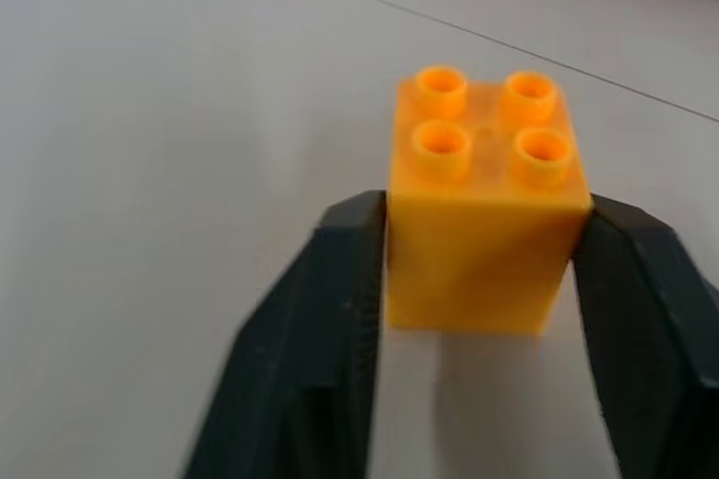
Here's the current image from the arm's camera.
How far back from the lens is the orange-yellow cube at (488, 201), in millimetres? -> roughly 87 mm
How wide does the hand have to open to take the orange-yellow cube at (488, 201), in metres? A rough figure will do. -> roughly 0.03 m
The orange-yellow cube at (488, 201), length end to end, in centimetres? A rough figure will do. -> roughly 4 cm
